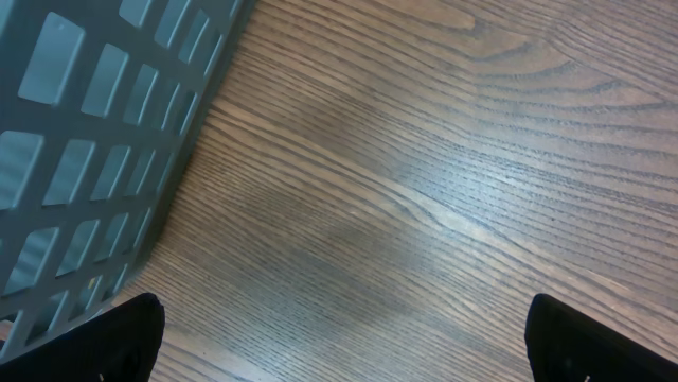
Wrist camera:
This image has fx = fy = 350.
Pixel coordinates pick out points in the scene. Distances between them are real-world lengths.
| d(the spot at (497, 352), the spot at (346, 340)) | 10.3 cm. |
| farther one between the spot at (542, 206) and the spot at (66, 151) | The spot at (542, 206). |
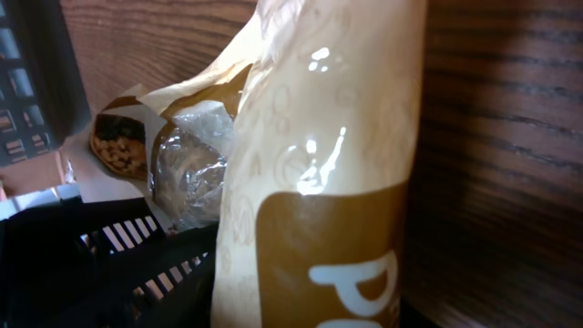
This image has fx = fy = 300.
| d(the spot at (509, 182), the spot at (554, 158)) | 1.0 cm. |
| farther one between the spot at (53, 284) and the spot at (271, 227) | The spot at (53, 284). |
